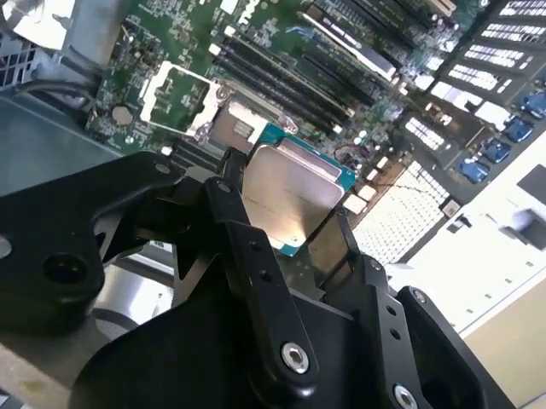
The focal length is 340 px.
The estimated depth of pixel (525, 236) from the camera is 0.469m.
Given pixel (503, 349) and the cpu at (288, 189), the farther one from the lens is pixel (503, 349).
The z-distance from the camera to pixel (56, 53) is 0.331m.
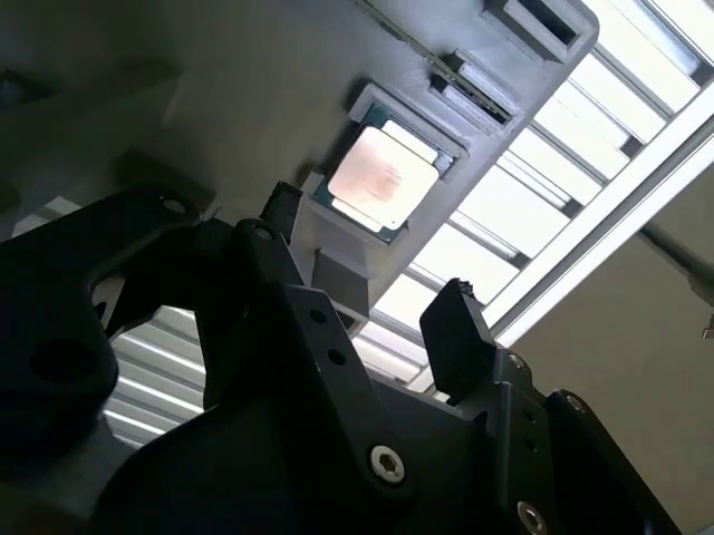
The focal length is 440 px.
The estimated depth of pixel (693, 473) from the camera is 1.769m.
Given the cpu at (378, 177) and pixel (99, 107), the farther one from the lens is the cpu at (378, 177).
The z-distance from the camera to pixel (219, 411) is 0.070m.
